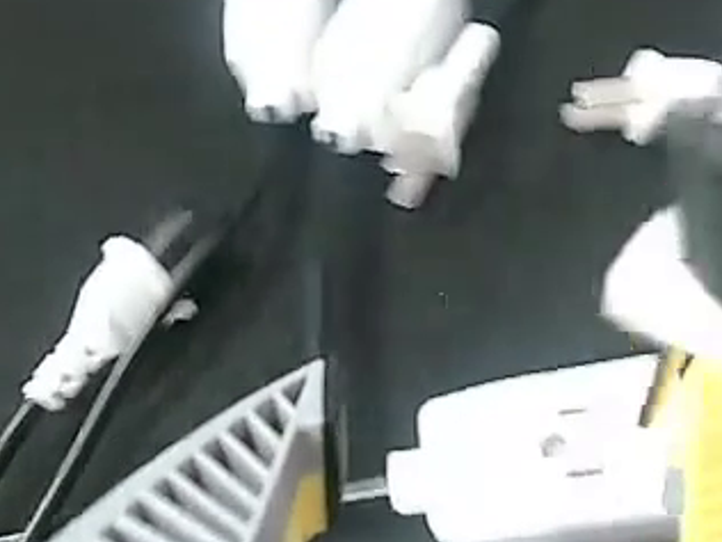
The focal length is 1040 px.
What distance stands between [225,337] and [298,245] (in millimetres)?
29

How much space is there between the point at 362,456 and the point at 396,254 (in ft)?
0.17

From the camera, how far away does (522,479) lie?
0.645 feet

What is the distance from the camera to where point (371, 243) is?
25.4 cm

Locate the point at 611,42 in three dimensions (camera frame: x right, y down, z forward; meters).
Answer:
(0.067, -0.061, 0.274)

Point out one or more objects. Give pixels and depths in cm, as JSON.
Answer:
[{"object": "outlet socket", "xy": [560, 463], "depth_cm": 19.7}]

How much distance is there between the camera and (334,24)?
0.26m

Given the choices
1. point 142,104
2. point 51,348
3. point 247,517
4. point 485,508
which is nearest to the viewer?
point 247,517

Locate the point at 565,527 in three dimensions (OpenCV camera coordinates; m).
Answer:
(0.037, 0.047, 0.192)

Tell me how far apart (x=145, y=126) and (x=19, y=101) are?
0.141 ft

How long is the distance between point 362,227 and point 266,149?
39mm

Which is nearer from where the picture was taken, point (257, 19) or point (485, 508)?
point (485, 508)

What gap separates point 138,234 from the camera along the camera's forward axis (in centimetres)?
26.9

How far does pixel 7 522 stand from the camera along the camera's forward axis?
23.2cm

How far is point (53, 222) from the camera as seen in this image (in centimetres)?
27.6

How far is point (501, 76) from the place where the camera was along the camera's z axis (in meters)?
0.28

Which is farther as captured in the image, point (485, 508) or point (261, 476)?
point (485, 508)

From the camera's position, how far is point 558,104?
267 mm
